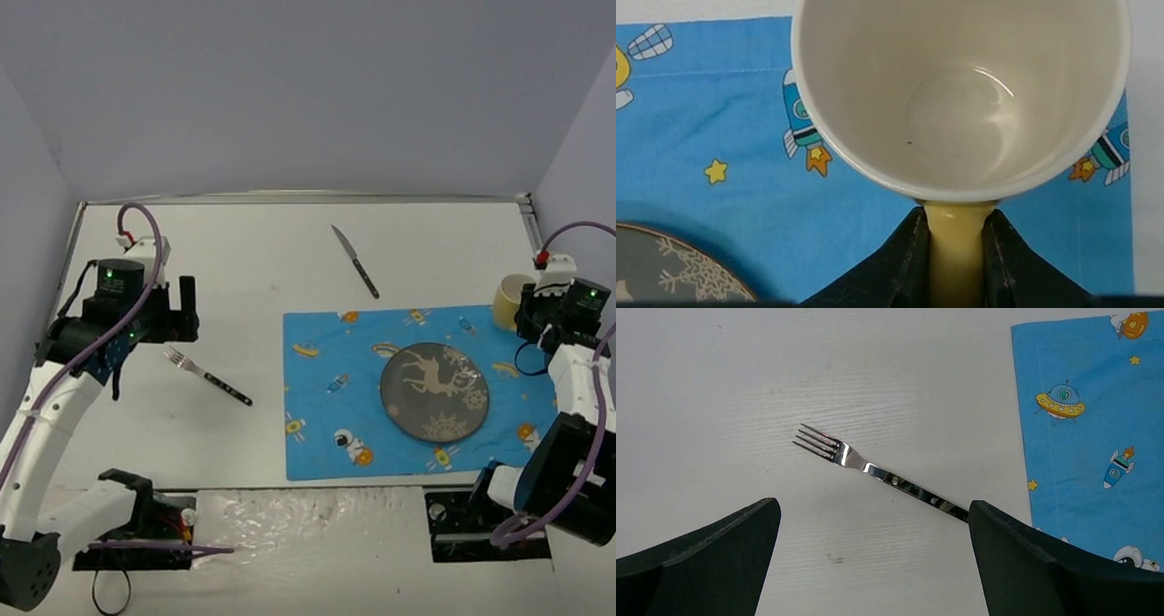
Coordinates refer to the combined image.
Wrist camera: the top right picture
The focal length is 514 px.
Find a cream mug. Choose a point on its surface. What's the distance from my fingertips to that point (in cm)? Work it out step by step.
Where the fingertips would meet: pixel (955, 218), depth ≈ 14.9 cm
Cream mug: pixel (960, 33), depth ≈ 15.8 cm
Ahead = object depth - fingertip depth = 15.8 - 14.9 = 0.9 cm
Right of the fingertips ≈ 0.1 cm
Down from the fingertips ≈ -5.6 cm
Straight-line distance = √(ahead² + right² + down²) = √(0.9² + 0.1² + (-5.6)²) = 5.7 cm
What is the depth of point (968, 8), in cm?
15.1
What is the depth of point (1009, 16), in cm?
14.9
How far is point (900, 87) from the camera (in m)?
0.162
